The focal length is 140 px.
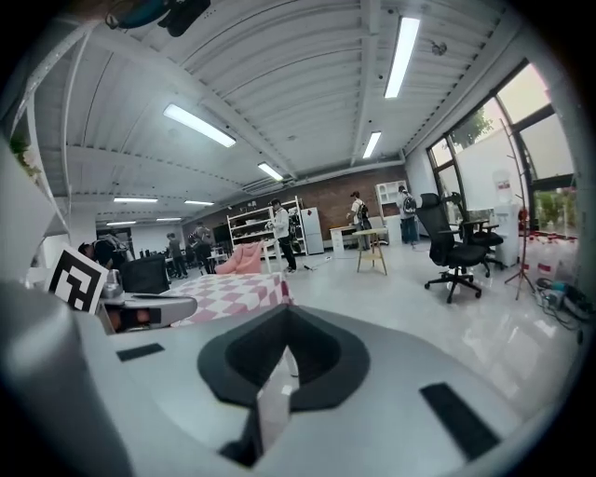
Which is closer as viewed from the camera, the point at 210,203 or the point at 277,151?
the point at 277,151

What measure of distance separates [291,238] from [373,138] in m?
2.81

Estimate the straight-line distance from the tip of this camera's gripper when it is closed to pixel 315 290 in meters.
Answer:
2.01

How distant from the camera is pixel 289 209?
4.74 m

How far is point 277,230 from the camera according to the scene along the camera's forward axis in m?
2.96

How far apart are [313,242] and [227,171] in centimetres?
324.5

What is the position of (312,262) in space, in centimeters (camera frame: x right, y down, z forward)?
(55.2, 59.5, 353.6)

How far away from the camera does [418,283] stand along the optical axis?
1372 millimetres

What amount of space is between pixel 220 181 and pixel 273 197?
1.94m

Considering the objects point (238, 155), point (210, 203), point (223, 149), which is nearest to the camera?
point (223, 149)

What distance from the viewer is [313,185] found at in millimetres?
4682

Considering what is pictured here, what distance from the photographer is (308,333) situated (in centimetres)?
7.7

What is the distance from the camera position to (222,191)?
4.61m

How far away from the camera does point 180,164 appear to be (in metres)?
2.41

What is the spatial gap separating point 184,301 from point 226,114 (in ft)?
7.74

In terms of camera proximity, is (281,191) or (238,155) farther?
(281,191)

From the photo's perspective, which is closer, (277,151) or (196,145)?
(196,145)

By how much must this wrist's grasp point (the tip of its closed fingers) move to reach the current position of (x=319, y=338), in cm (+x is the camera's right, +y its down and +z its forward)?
(2.3, 0.3, -3.8)

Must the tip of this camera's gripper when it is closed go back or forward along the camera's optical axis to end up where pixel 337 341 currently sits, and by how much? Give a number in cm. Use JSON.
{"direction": "back", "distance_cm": 4.9}

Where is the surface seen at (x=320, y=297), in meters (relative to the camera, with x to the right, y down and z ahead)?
(0.389, 0.760, 1.725)

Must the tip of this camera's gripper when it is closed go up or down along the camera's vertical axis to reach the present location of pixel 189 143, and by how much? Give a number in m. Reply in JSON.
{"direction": "up", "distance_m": 1.781}

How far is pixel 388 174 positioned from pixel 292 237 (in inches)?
158.15

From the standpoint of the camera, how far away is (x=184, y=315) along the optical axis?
6.19 inches

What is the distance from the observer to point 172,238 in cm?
386.7

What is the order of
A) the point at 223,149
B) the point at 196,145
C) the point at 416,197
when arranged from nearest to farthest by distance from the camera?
1. the point at 196,145
2. the point at 223,149
3. the point at 416,197

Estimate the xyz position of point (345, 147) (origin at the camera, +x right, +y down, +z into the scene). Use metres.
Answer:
(1.474, -2.437, 3.245)

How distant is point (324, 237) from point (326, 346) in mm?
4736
